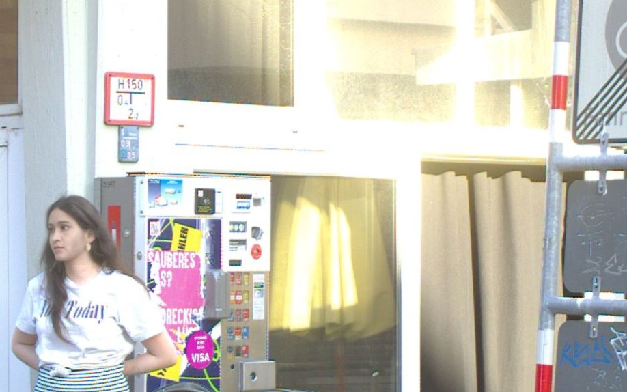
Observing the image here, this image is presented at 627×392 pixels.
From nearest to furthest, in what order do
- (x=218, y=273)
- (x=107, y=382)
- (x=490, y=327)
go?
(x=107, y=382) < (x=218, y=273) < (x=490, y=327)

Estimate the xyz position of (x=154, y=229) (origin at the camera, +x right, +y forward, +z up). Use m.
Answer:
(-0.59, 8.72, -0.12)

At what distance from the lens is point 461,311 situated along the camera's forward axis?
1066 centimetres

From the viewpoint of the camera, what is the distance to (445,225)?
10707 millimetres

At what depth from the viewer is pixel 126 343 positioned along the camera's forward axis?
8.34m

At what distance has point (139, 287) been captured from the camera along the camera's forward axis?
27.6 ft

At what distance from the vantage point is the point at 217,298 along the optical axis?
8.88 meters

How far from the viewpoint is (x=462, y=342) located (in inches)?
424

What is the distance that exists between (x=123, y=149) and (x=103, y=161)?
0.32 ft

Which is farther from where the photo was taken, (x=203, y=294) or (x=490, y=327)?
(x=490, y=327)

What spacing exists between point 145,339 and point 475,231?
9.09ft

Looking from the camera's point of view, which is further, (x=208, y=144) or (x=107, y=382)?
(x=208, y=144)

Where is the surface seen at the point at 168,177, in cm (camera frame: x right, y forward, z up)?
(-56, 911, 7)

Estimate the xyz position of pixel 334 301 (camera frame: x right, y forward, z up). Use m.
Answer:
(0.12, 13.80, -0.62)

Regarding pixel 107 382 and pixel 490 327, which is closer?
pixel 107 382

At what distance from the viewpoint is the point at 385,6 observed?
27567 millimetres

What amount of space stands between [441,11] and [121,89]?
19664 mm

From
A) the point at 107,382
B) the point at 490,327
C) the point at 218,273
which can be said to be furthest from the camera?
the point at 490,327

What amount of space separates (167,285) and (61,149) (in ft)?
2.50

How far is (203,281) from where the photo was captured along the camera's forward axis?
8.84 metres

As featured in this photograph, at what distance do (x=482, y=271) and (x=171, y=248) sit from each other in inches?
99.1

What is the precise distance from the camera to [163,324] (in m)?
8.36

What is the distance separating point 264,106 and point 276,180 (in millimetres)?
320
